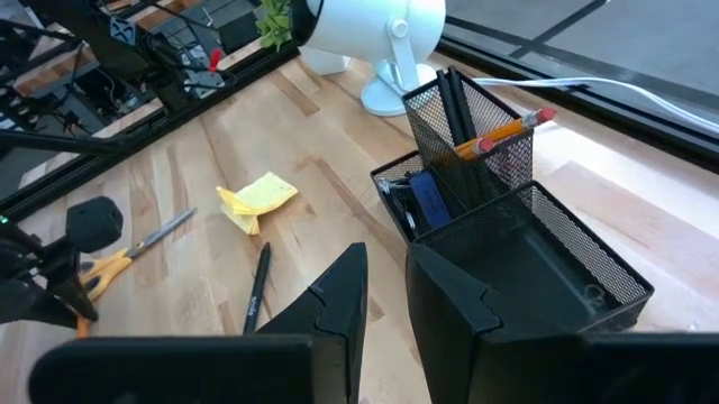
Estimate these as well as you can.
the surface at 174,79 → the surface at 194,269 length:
36.6 cm.
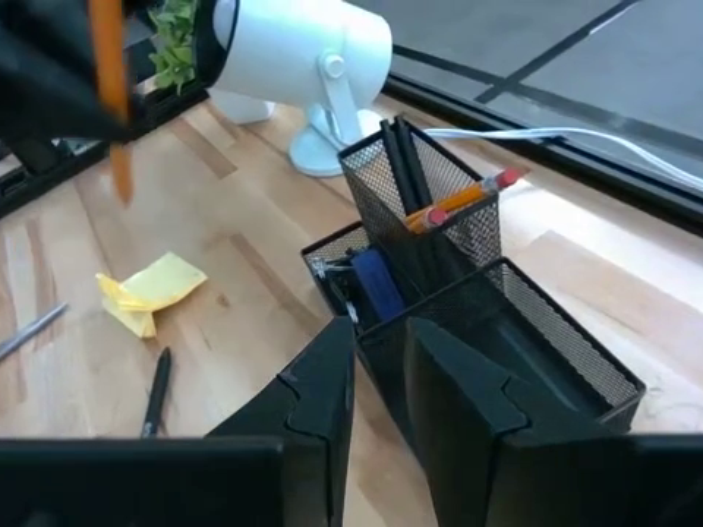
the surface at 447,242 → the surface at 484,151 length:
21.0 cm.
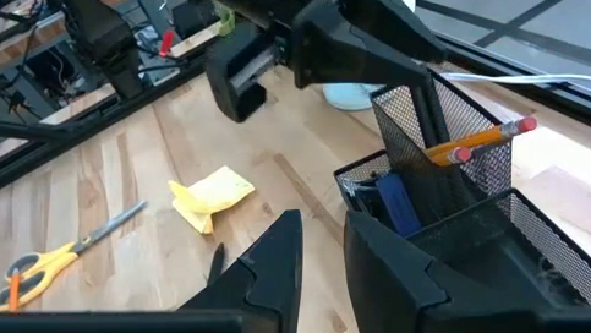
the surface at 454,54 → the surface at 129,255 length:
43.1 cm.
